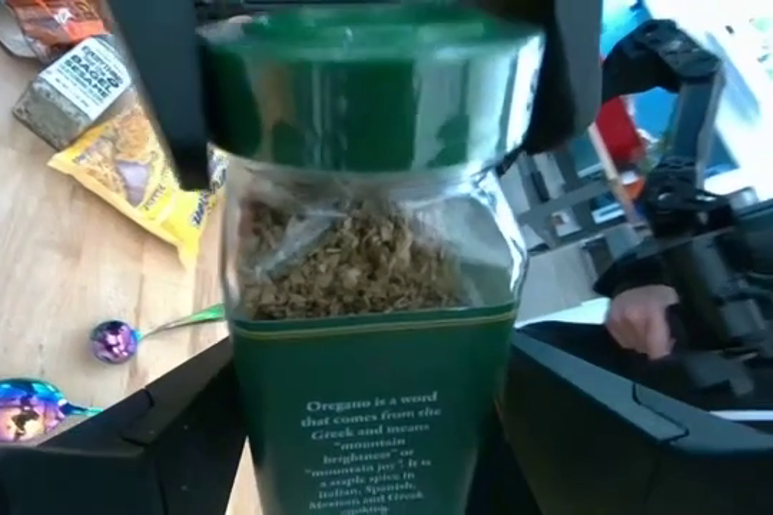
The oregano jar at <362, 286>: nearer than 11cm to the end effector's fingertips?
Yes.
